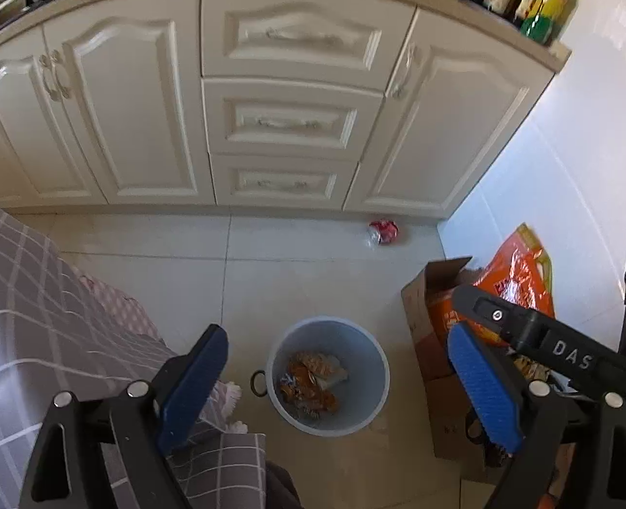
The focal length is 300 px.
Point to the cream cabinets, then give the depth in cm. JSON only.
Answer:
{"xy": [286, 114], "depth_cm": 63.8}

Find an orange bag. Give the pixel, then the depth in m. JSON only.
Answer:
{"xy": [522, 275], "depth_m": 0.599}

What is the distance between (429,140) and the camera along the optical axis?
0.713 m

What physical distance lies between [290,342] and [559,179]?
745 millimetres

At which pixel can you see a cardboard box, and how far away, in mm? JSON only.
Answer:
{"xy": [420, 306], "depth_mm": 787}

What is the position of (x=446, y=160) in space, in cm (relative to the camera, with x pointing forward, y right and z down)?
(77.9, 38.5, -27.3)

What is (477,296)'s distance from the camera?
5.98 inches

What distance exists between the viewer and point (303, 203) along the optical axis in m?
0.945

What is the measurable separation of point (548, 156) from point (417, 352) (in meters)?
0.675

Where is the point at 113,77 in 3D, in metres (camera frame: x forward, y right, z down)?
(0.476, -0.462, -0.388)

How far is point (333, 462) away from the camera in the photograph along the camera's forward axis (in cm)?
67.5

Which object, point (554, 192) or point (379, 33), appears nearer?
point (379, 33)

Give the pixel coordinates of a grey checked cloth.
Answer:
(4, 309)

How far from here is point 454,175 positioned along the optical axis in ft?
2.747

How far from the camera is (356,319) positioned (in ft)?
2.948

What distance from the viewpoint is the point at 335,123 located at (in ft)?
2.191

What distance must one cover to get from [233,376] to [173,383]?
2.518 ft

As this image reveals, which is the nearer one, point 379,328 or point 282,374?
point 282,374

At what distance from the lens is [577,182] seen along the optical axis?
47.0 centimetres

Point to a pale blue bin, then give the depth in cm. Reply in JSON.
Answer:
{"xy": [364, 370], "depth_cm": 66.6}

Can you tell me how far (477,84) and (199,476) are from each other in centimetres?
84.5

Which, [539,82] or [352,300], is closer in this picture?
[539,82]
